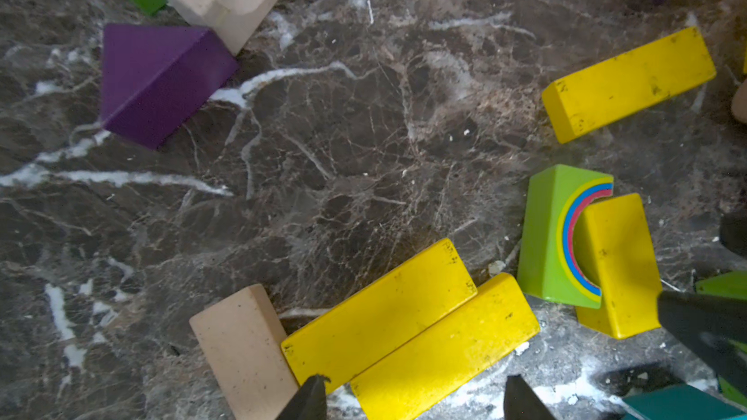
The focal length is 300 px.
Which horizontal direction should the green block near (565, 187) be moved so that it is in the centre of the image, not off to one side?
left
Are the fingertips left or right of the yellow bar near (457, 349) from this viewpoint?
left
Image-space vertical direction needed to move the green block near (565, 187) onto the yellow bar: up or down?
down
